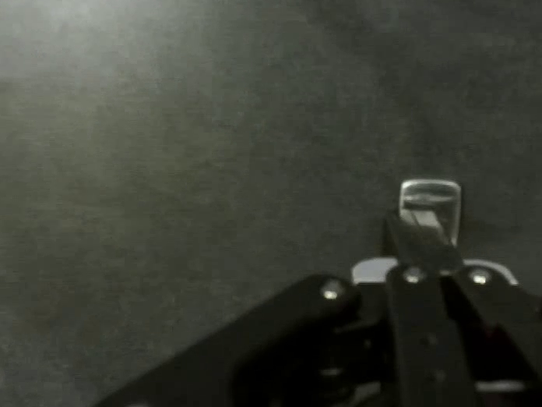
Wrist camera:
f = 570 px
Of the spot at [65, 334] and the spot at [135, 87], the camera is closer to the spot at [135, 87].
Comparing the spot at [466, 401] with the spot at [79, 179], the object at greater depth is the spot at [79, 179].
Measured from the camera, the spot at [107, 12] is 0.167 m away.
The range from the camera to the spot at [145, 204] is 0.183 m.
